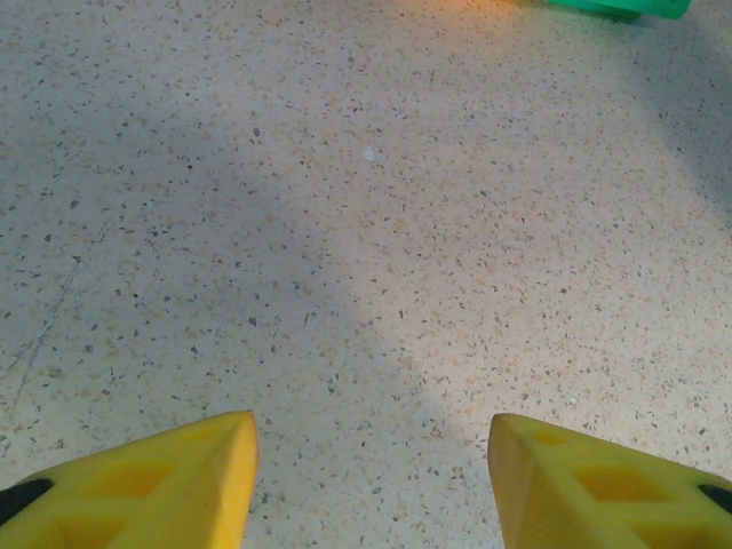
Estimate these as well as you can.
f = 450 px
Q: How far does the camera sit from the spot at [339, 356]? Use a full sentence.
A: The camera is separated from the spot at [339, 356] by 21.0 centimeters.
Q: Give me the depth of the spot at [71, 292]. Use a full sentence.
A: The spot at [71, 292] lies at roughly 18.8 centimeters from the camera.
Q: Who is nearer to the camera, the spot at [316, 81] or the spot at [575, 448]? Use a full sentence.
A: Looking at the spot at [316, 81] and the spot at [575, 448], the camera sits closer to the spot at [575, 448].
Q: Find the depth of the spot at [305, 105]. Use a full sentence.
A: Measured from the camera, the spot at [305, 105] is 25.6 centimeters away.
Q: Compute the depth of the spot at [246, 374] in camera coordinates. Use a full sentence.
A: The distance from the camera to the spot at [246, 374] is 19.6 centimeters.
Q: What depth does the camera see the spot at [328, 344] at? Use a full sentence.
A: Measured from the camera, the spot at [328, 344] is 21.0 centimeters away.
